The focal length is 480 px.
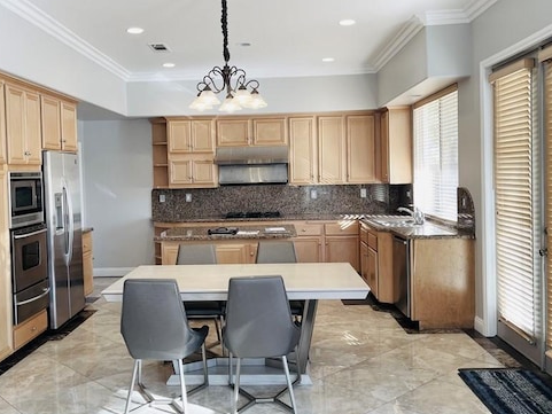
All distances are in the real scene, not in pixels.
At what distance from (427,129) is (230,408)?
4.00 metres

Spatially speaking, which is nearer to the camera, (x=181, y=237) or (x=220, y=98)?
(x=181, y=237)

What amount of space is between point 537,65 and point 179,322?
2.94 metres

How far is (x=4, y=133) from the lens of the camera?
357 cm

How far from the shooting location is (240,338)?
286 cm

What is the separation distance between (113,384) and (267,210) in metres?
3.96

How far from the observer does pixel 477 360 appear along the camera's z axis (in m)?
3.80

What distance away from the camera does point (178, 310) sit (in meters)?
2.79

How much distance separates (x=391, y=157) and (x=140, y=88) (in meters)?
3.44

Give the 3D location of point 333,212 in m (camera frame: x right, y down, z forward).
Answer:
(0.82, 0.08, 7.05)

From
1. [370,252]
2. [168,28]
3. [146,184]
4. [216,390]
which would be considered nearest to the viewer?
[216,390]

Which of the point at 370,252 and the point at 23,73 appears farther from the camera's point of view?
the point at 370,252

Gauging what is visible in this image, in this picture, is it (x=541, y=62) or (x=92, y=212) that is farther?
(x=92, y=212)

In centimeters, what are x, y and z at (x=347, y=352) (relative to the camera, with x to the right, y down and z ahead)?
(57, 117, 401)

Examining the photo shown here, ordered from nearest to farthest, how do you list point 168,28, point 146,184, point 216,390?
point 216,390 < point 168,28 < point 146,184

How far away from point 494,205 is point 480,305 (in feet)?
2.93

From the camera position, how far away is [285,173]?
674 centimetres

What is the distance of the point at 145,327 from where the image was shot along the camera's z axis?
2810 millimetres

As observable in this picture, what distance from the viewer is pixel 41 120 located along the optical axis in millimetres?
4178

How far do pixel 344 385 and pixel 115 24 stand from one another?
349cm

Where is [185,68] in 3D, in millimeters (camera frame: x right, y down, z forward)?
(-1169, -1790, 6055)

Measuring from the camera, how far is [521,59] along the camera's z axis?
3.59 meters

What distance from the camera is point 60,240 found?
14.6 ft
